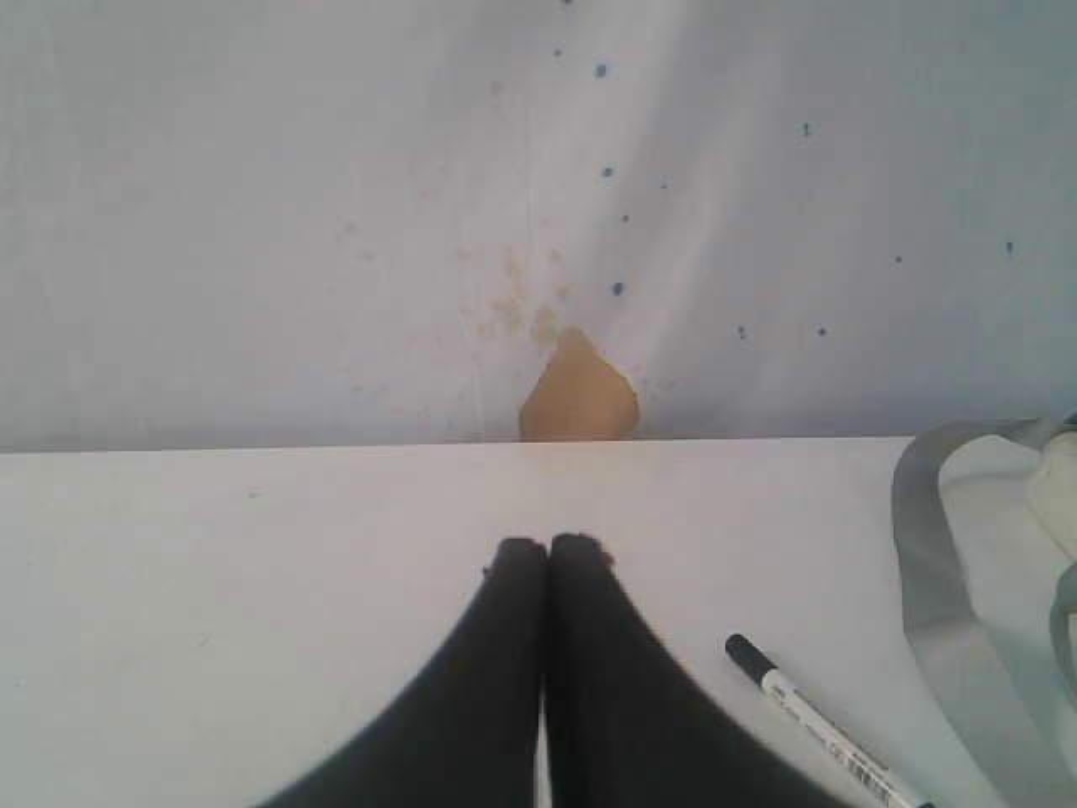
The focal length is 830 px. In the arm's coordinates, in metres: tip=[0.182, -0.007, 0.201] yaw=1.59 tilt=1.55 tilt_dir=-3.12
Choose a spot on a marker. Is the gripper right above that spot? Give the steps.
Marker: at (820, 726)
Going straight down, the gripper lands: below the picture
Gap right in the picture ≈ 0.120 m
Gap up in the picture ≈ 0.195 m
Picture right, in the arm's axes = (cos(yaw), sin(yaw)) = (cos(1.59), sin(1.59)) = (-0.019, 1.000)
Picture up, in the arm's axes = (-sin(yaw), cos(yaw)) = (-1.000, -0.019)
Move = gap right · picture right + gap up · picture up = 0.120 · (-0.019, 1.000) + 0.195 · (-1.000, -0.019) = (-0.197, 0.116) m
Target = tip + move = (0.182, -0.007) + (-0.197, 0.116) = (-0.015, 0.109) m
Distance to move = √((-0.197)² + 0.116²) = 0.229 m
Lined up (within 0.02 m)? 0.229 ≥ 0.02, so no
